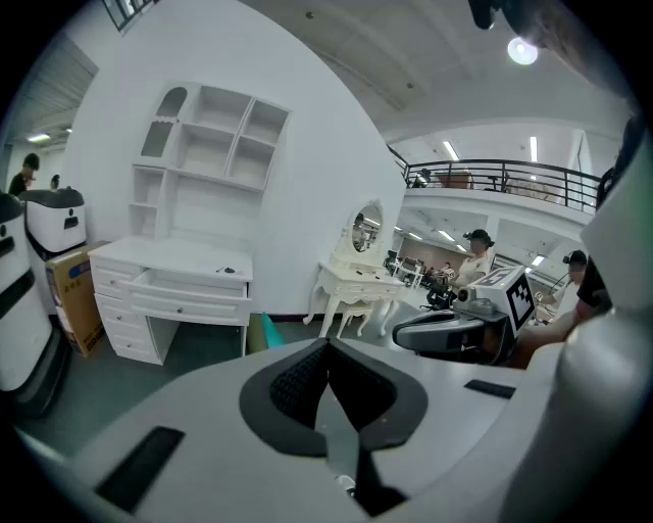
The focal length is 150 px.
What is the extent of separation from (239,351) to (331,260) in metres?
1.24

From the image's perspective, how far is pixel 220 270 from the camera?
2.461 ft

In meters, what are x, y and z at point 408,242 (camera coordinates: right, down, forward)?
(3.186, -0.774, 5.523)

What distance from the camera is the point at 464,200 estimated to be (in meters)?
2.63

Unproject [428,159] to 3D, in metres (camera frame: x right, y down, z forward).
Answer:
(3.504, -3.540, 4.163)

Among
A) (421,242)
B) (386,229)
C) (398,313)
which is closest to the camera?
(386,229)

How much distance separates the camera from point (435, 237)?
4698 mm

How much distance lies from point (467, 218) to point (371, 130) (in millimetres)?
3300

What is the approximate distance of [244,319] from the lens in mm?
632

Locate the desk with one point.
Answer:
(172, 275)

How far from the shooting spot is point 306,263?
1.57 meters

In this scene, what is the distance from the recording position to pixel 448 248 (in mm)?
4595

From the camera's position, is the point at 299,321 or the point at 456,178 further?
the point at 456,178

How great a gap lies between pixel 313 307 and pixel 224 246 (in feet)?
3.66

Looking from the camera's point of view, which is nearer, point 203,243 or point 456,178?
point 203,243

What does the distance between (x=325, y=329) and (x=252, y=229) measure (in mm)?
1129

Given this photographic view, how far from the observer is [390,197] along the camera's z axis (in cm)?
181.5

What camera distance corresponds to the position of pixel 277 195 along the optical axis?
1.24 meters
